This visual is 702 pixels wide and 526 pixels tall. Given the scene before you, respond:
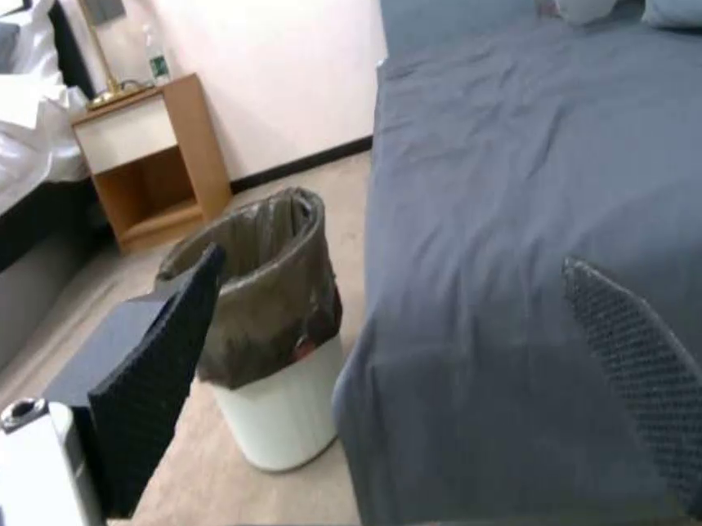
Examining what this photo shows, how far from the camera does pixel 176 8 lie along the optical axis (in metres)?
1.601

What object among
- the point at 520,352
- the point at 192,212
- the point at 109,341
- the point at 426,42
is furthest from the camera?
the point at 192,212

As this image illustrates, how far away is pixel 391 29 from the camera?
144.8 cm

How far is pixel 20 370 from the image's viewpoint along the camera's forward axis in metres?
1.143

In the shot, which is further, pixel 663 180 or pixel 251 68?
pixel 251 68

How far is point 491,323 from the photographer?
0.979 feet

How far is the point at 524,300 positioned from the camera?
0.294m

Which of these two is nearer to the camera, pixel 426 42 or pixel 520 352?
pixel 520 352

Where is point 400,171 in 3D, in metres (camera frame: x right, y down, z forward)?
(0.061, -0.084, 0.490)

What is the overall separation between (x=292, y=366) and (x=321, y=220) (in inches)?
6.19

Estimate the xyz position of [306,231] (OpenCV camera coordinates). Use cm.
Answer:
(-6.0, -3.1, 54.4)

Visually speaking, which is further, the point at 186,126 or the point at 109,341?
the point at 186,126

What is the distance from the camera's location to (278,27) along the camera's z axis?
5.275ft

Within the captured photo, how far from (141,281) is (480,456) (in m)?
1.336

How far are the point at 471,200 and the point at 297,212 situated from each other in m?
0.349

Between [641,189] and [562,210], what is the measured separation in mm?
61

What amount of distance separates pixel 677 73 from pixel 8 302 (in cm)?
168.0

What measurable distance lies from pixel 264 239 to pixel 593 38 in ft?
2.185

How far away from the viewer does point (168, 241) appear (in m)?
1.602

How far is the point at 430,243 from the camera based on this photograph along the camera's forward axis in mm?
343

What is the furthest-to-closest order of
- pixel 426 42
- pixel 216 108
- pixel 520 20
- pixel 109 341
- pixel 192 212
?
pixel 216 108, pixel 192 212, pixel 426 42, pixel 520 20, pixel 109 341

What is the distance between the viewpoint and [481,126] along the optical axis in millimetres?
529

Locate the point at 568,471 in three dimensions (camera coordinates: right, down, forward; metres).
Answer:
(0.183, 0.132, 0.325)
